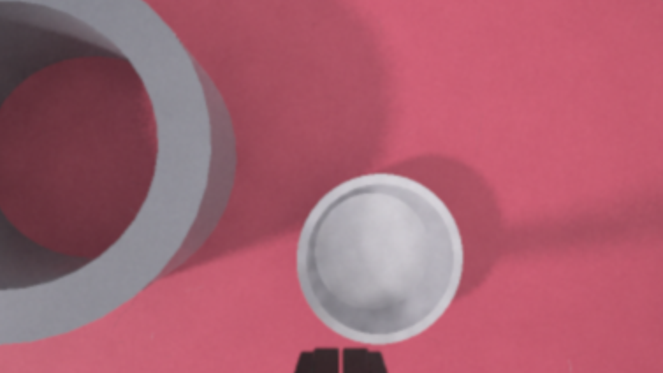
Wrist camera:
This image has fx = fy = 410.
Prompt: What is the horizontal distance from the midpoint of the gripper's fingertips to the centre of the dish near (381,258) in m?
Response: 0.028 m

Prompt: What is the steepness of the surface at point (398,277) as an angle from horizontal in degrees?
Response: 0°

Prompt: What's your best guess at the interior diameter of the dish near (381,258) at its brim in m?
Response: 0.054 m

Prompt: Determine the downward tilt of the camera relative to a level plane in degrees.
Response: 85°

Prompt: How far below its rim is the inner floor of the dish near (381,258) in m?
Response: 0.017 m

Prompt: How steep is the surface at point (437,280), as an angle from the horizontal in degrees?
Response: 78°

